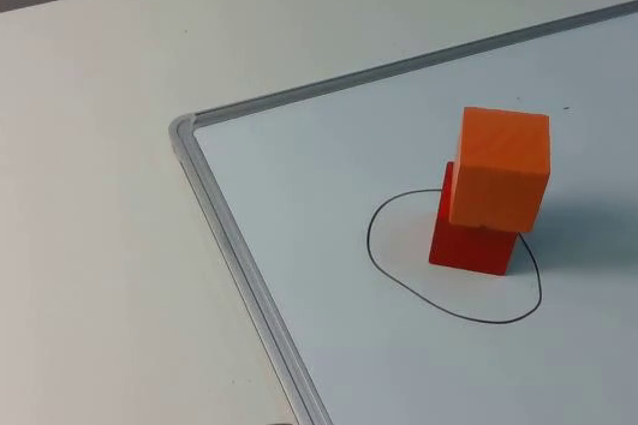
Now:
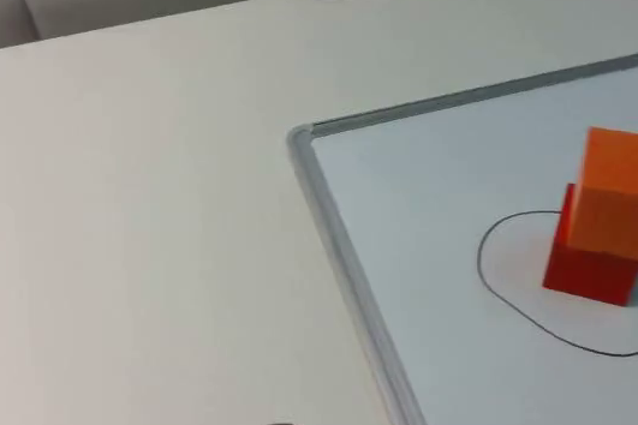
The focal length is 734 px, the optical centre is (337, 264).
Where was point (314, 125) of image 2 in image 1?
[196, 115]
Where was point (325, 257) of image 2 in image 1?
[216, 248]
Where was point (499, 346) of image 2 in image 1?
[391, 323]
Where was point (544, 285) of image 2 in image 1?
[431, 261]
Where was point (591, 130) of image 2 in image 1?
[466, 110]
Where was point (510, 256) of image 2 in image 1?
[397, 235]
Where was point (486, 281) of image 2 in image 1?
[376, 261]
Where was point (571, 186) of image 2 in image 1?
[450, 164]
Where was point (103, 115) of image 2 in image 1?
out of view
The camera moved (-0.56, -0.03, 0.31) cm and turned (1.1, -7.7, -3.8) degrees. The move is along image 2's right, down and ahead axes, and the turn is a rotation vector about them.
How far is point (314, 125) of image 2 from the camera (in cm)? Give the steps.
Match in image 1: (196, 115)
Lens distortion: small
Without the rotation = (196, 115) rotated by (-1.1, 7.7, 3.8) degrees = (306, 126)
Parallax in x = 306 - 314 = -8 px, too small to triangulate
Estimated depth ≈ 60.0 cm
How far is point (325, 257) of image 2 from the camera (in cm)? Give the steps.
Match in image 1: (216, 248)
Lens distortion: small
Without the rotation = (216, 248) rotated by (-1.1, 7.7, 3.8) degrees = (317, 258)
Parallax in x = 317 - 325 = -8 px, too small to triangulate
Estimated depth ≈ 51.3 cm
